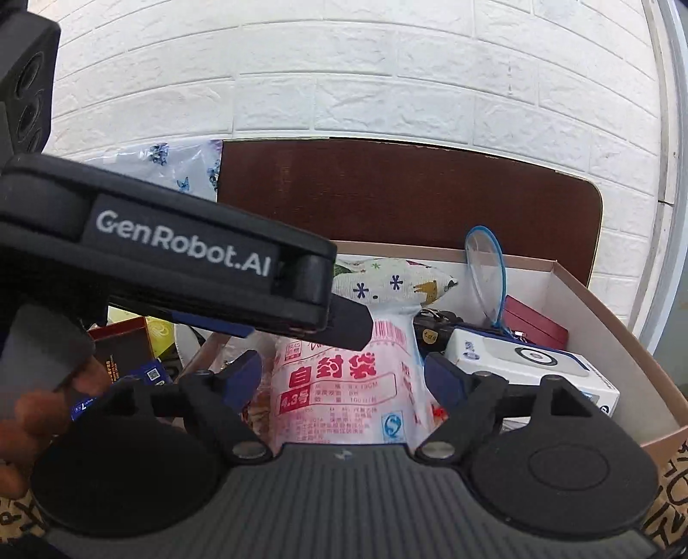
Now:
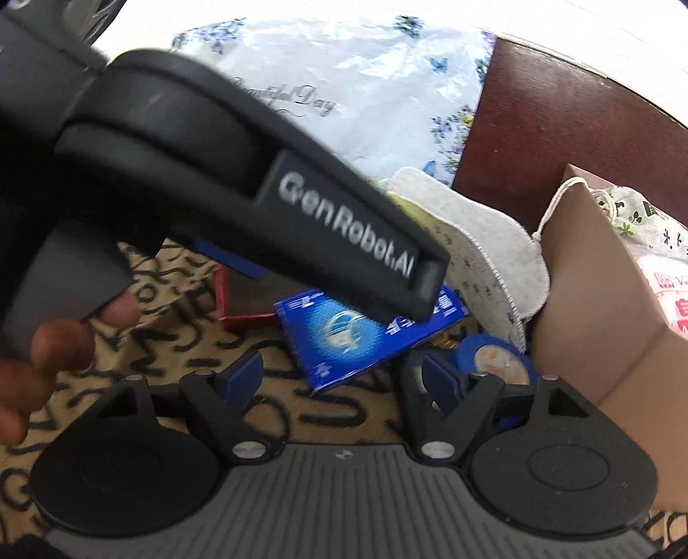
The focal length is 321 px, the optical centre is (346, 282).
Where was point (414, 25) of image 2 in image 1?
[162, 153]
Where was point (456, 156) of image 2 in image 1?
hidden
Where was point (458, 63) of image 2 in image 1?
[195, 178]
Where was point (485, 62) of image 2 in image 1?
[215, 170]
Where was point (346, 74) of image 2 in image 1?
hidden
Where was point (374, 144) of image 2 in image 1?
hidden
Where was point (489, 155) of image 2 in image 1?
hidden
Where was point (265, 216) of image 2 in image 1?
on the gripper
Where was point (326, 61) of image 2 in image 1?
hidden
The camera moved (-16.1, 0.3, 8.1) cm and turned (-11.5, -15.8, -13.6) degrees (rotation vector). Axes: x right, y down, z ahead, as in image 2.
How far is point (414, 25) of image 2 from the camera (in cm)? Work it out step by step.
Match in image 1: (162, 153)
Lens distortion: too large to triangulate
Depth by eye ≈ 25.4 cm
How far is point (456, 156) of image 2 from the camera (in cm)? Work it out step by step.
Match in image 1: hidden, so can't triangulate
Depth by eye ≈ 31.2 cm
